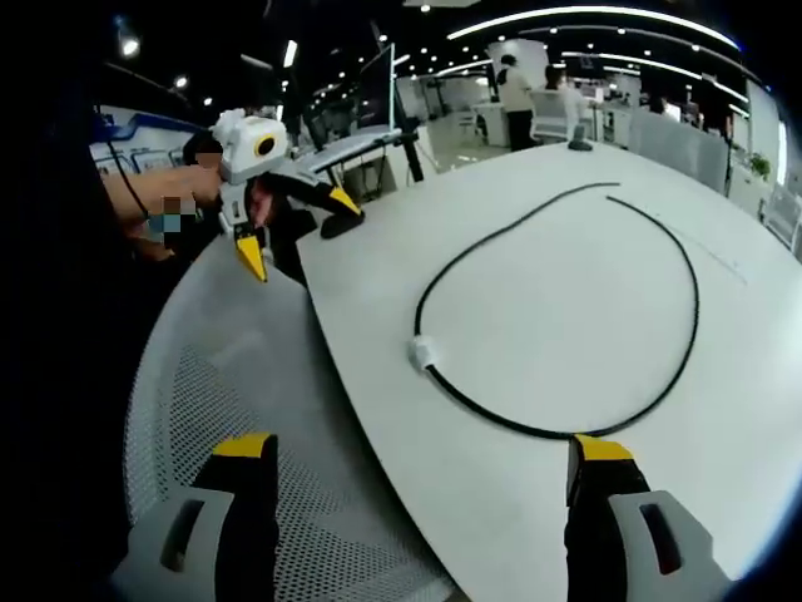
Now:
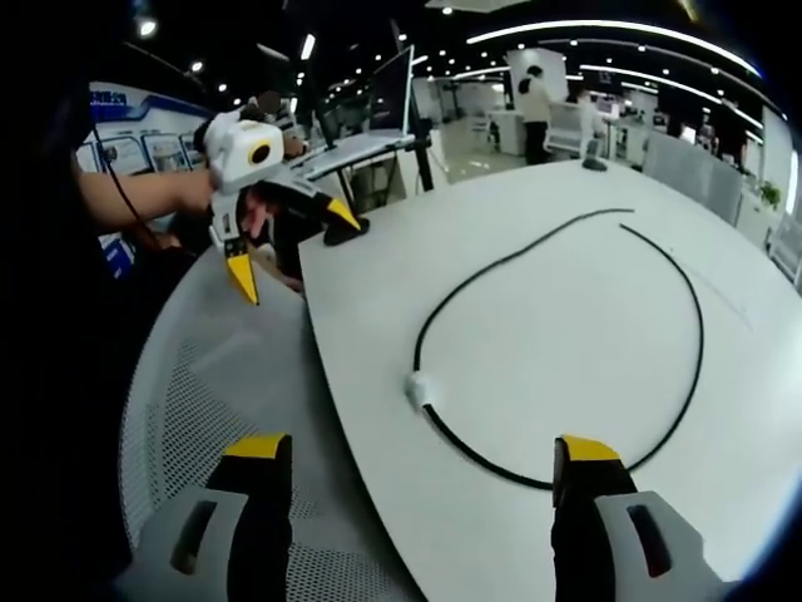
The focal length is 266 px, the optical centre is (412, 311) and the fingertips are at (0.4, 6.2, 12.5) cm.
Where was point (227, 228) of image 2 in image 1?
[236, 214]
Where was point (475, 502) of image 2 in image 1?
[484, 457]
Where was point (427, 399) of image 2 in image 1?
[430, 360]
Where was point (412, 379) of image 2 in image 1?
[414, 343]
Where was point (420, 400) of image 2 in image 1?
[423, 362]
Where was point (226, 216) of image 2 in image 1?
[235, 203]
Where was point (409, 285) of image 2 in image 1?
[406, 263]
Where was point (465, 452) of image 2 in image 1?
[470, 407]
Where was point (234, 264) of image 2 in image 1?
[244, 244]
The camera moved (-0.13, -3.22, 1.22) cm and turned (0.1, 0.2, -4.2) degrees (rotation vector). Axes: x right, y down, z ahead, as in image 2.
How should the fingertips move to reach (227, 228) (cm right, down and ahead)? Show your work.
Same point in image 1: (236, 214)
Lens distortion: too large to triangulate
Estimated depth ≈ 20.6 cm
Right of the camera ≈ -18.3 cm
Down from the camera ≈ -8.2 cm
From the fingertips = (right, down, depth) - fingertips = (-18.3, -8.2, 20.6) - (0.4, 6.2, 12.5) = (-18.7, -14.4, 8.1) cm
Between the fingers? no
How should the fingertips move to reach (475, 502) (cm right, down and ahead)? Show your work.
Same point in image 1: (484, 457)
Lens distortion: too large to triangulate
Estimated depth ≈ 16.0 cm
Right of the camera ≈ 4.8 cm
Down from the camera ≈ 14.5 cm
From the fingertips = (right, down, depth) - fingertips = (4.8, 14.5, 16.0) - (0.4, 6.2, 12.5) = (4.4, 8.3, 3.5) cm
Between the fingers? no
